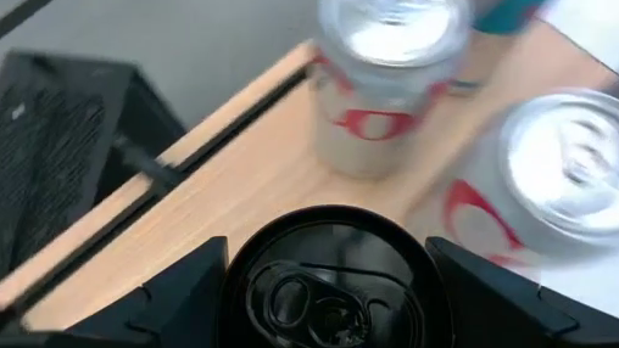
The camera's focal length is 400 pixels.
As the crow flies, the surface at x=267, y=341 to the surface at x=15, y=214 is 65 centimetres.
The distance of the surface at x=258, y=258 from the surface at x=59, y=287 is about 21 centimetres.
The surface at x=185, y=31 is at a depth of 132 centimetres.
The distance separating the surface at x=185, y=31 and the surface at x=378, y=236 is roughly 139 centimetres.
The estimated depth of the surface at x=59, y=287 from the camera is 24 centimetres.
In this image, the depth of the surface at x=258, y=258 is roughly 9 centimetres.
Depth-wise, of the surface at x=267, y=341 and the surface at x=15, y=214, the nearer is the surface at x=267, y=341.
